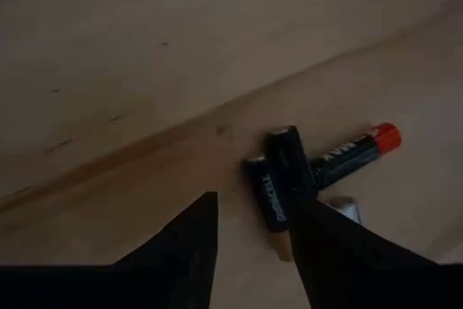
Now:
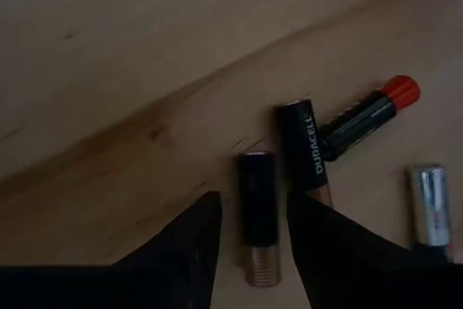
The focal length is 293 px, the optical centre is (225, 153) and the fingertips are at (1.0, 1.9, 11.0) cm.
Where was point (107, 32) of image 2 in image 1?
[192, 44]
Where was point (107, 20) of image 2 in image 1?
[193, 35]
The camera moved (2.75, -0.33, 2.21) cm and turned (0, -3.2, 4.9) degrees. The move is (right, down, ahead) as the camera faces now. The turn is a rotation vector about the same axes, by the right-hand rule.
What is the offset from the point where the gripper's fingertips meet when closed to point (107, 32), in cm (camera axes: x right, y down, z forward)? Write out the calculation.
Same point in image 1: (192, 44)
Lens distortion: small
Without the rotation = (192, 44) rotated by (0, 3.2, -4.9) degrees = (199, 47)
Shift in x = 199 − 107 = 92 px
Pixels from centre = 199 − 225 = -26 px
Depth = (focal length × move right − pixels from centre × move ahead) / shift = (293 × 2.75 − (-26) × 2.21) / 92 = (805.75 − (-57.46)) / 92 = 863.21 / 92 = 9.4 cm
Right of the camera = (x − centre x) × depth / focal length = (107 − 225) × 9.4 / 293 = -3.8 cm
Down from the camera = (y − centre y) × depth / focal length = (32 − 153) × 9.4 / 293 = -3.9 cm
Offset = (right, down, depth) − fingertips = (-3.8, -3.9, 9.4) − (1.0, 1.9, 11.0) = (-4.8, -5.8, -1.6) cm
Between the fingers? no
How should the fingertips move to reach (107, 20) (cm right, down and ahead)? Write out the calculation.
Same point in image 1: (193, 35)
Lens distortion: small
Without the rotation = (193, 35) rotated by (0, 3.2, -4.9) degrees = (200, 38)
Shift in x = 200 − 107 = 93 px
Pixels from centre = 200 − 225 = -25 px
Depth = (focal length × move right − pixels from centre × move ahead) / shift = (293 × 2.75 − (-25) × 2.21) / 93 = (805.75 − (-55.25)) / 93 = 861 / 93 = 9.3 cm
Right of the camera = (x − centre x) × depth / focal length = (107 − 225) × 9.3 / 293 = -3.7 cm
Down from the camera = (y − centre y) × depth / focal length = (20 − 153) × 9.3 / 293 = -4.2 cm
Offset = (right, down, depth) − fingertips = (-3.7, -4.2, 9.3) − (1.0, 1.9, 11.0) = (-4.7, -6.1, -1.7) cm
Between the fingers? no
